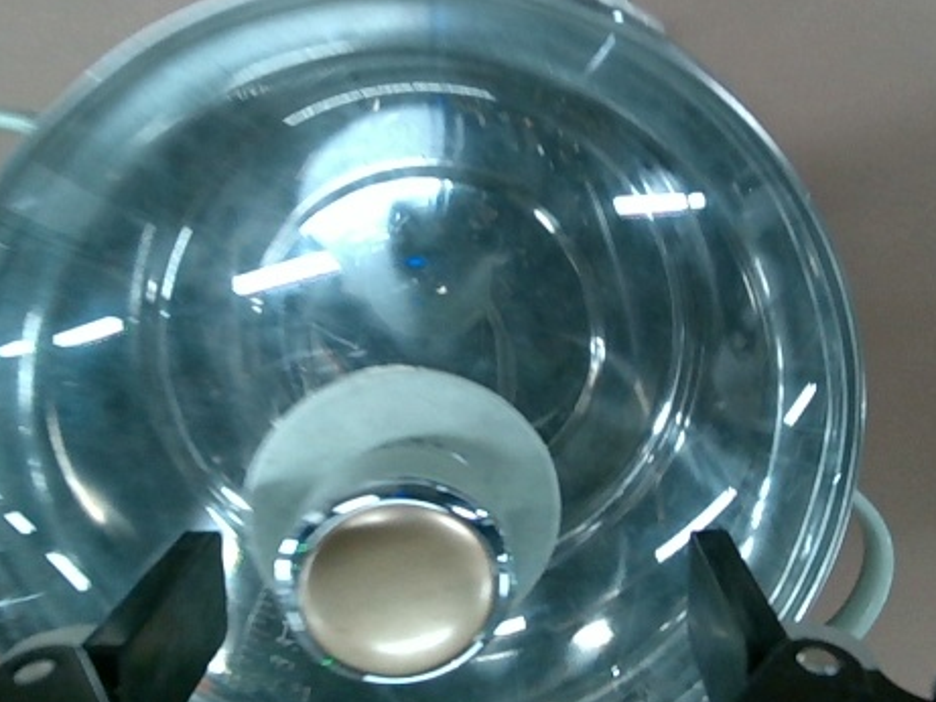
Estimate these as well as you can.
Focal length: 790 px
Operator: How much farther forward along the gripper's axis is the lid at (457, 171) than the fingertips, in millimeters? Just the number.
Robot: 103
